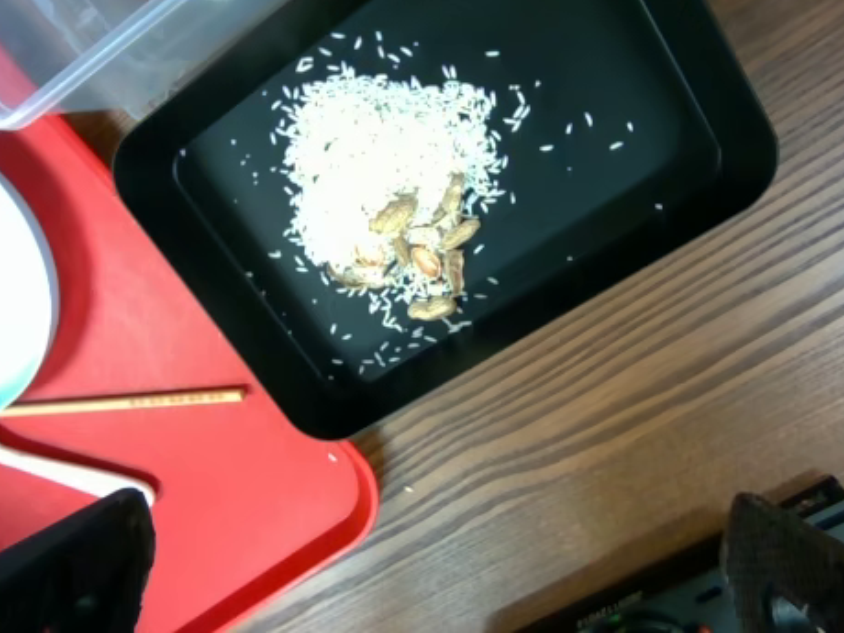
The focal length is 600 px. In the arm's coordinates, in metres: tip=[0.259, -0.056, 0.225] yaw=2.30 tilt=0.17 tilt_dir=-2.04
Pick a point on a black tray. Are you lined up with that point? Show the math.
Black tray: at (611, 35)
Going straight down, the gripper lands at: (467, 252)
Gap right in the image ≈ 0.068 m
Gap up in the image ≈ 0.107 m
Image right, in the arm's axes = (cos(yaw), sin(yaw)) = (cos(2.30), sin(2.30)) = (-0.666, 0.746)
Image up, in the arm's axes = (-sin(yaw), cos(yaw)) = (-0.746, -0.666)
Move = gap right × image right + gap up × image up = 0.068 × (-0.666, 0.746) + 0.107 × (-0.746, -0.666) = (-0.125, -0.021) m
Target = tip + move = (0.259, -0.056) + (-0.125, -0.021) = (0.134, -0.077) m
Length of the move = √((-0.125)² + (-0.021)²) = 0.127 m
Lined up (within 0.02 m)? 0.127 ≥ 0.02, so no
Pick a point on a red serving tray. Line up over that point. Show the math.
Red serving tray: at (265, 507)
Going straight down, the gripper lands at: (467, 252)
Gap right in the image ≈ -0.126 m
Gap up in the image ≈ -0.169 m
Image right, in the arm's axes = (cos(yaw), sin(yaw)) = (cos(2.30), sin(2.30)) = (-0.666, 0.746)
Image up, in the arm's axes = (-sin(yaw), cos(yaw)) = (-0.746, -0.666)
Move = gap right × image right + gap up × image up = -0.126 × (-0.666, 0.746) + (-0.169) × (-0.746, -0.666) = (0.210, 0.019) m
Target = tip + move = (0.259, -0.056) + (0.210, 0.019) = (0.469, -0.037) m
Length of the move = √(0.210² + 0.019²) = 0.211 m
Lined up to begin with (within 0.02 m)? 0.211 ≥ 0.02, so no
